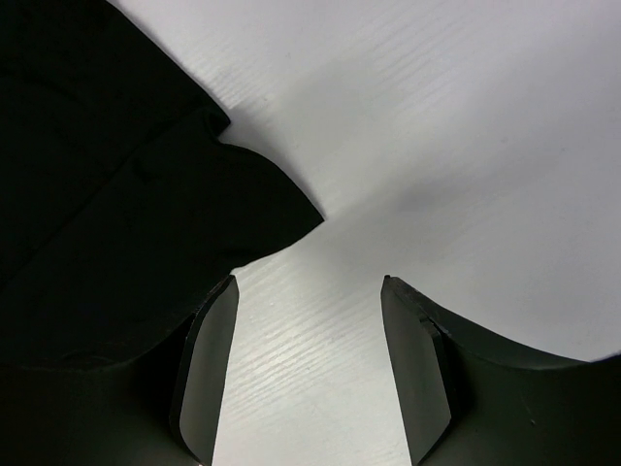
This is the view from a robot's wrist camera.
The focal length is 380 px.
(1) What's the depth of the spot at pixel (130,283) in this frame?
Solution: 20.3 centimetres.
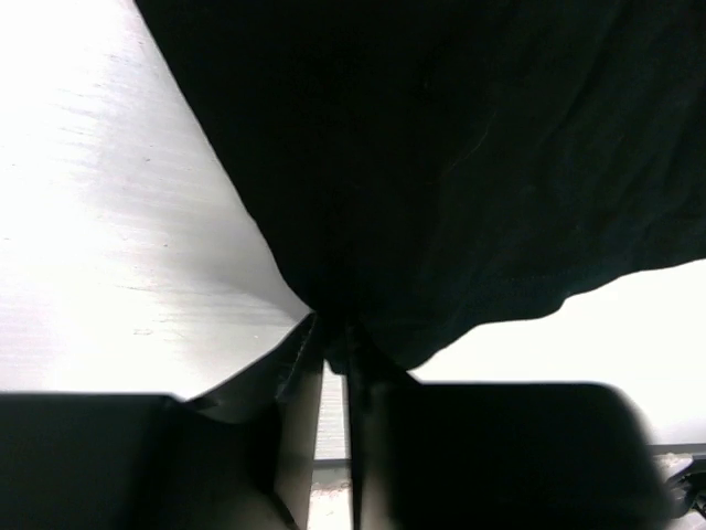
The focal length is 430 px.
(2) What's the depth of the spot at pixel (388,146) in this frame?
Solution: 11.0 centimetres.
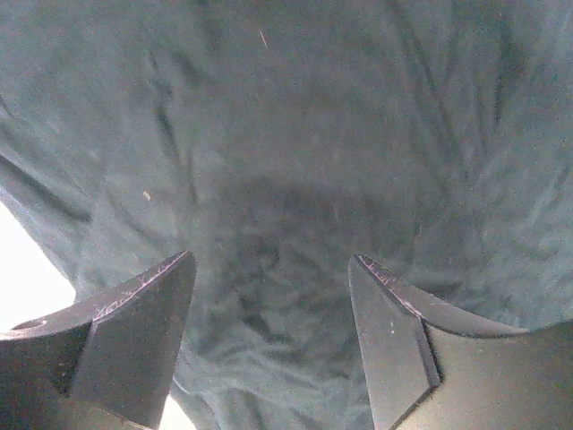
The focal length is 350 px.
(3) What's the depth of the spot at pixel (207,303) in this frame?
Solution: 19.2 centimetres.
